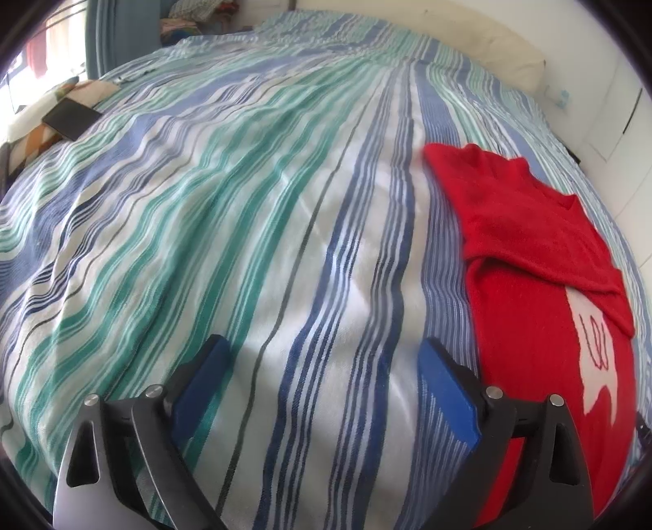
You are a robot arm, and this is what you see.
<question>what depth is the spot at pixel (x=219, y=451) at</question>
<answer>About 2.8 inches.</answer>
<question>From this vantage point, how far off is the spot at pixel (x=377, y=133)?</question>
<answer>About 8.2 inches.</answer>
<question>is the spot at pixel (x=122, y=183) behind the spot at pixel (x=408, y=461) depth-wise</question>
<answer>Yes.</answer>
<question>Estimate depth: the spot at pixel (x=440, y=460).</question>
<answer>About 3.0 inches.</answer>
